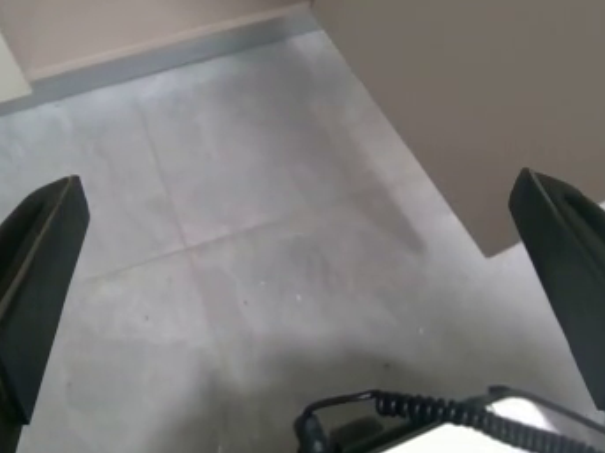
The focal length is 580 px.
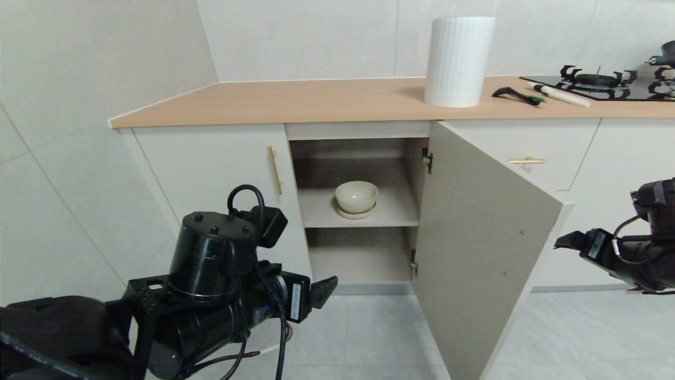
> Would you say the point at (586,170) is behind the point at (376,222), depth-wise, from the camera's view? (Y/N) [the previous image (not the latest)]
N
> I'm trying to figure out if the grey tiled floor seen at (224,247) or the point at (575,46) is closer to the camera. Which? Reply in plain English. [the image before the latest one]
The point at (575,46) is closer to the camera.
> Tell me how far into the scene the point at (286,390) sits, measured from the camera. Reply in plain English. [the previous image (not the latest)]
733 millimeters or so.
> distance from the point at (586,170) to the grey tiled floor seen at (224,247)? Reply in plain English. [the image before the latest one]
About 444 millimeters.
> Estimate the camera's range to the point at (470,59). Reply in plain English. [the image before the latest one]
Looks like 523 millimeters.
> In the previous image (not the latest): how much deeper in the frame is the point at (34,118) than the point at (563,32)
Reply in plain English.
Roughly 299 millimeters.
